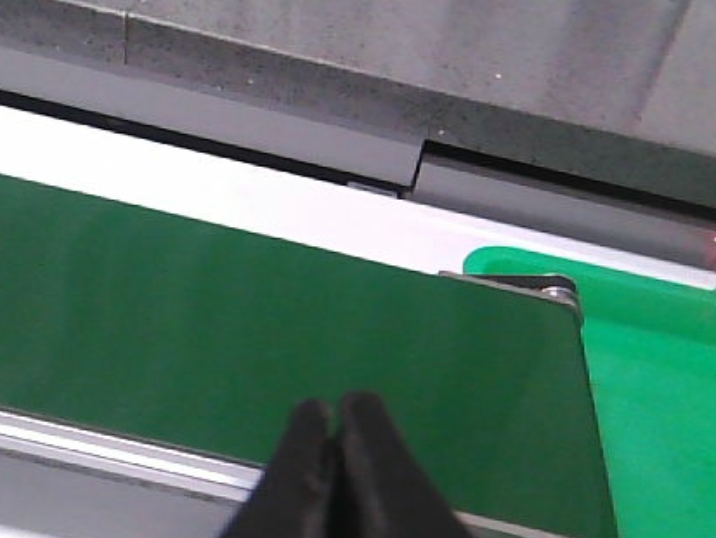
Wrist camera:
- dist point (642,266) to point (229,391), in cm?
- About 38.2 centimetres.
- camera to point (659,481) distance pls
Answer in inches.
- Looks like 18.4 inches.
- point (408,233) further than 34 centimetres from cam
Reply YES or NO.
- YES.
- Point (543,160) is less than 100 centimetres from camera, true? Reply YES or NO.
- YES.
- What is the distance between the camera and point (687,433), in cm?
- The camera is 50.4 centimetres from point (687,433).
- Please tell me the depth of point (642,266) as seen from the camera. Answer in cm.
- It's 63.4 centimetres away.
